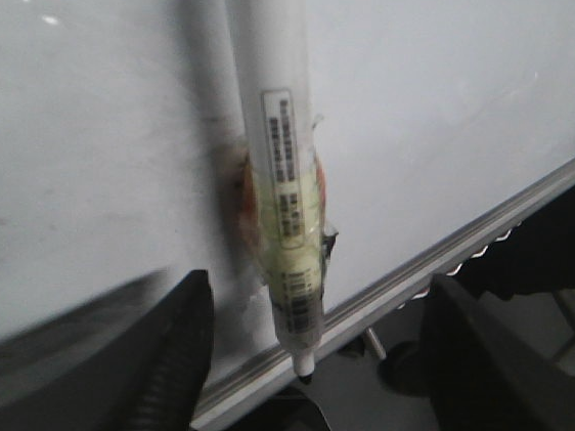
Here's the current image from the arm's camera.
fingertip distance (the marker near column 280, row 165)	35 mm
